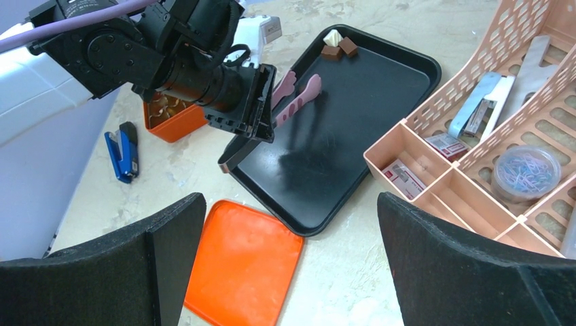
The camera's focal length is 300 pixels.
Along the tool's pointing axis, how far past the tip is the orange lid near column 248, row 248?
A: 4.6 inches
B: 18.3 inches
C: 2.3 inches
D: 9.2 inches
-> A
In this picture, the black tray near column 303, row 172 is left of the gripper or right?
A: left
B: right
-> B
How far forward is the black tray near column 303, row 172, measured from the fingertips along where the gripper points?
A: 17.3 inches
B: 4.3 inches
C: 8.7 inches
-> C
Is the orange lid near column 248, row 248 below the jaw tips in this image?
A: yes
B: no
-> A
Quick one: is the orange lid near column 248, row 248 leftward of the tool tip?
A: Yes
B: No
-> A
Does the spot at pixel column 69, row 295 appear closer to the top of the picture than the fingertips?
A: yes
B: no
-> B
